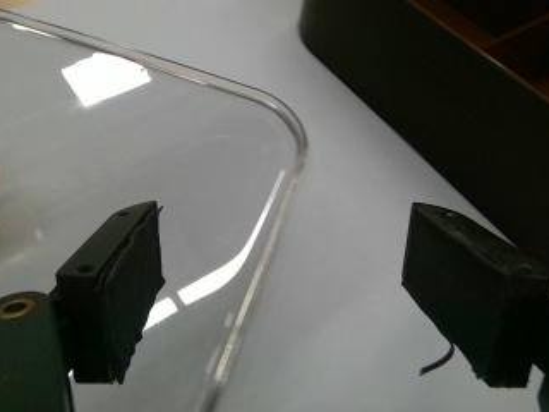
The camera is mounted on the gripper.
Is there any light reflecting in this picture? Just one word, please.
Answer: Yes
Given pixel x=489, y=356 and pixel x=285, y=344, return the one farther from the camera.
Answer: Pixel x=285, y=344
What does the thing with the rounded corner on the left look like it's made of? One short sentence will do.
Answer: It seems to be made of clear plastic or glass.
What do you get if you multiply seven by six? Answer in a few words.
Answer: Forty-two
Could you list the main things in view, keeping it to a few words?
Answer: Clear rounded-corner object, dark box, black gripper fingers, pale surface
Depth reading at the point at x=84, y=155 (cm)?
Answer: Approximately 18.5 centimeters
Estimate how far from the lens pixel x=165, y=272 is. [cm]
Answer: Approximately 16.0 centimeters
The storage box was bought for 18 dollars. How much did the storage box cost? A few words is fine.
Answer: 18 dollars
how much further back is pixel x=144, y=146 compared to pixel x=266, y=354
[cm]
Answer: Approximately 4.4 centimeters
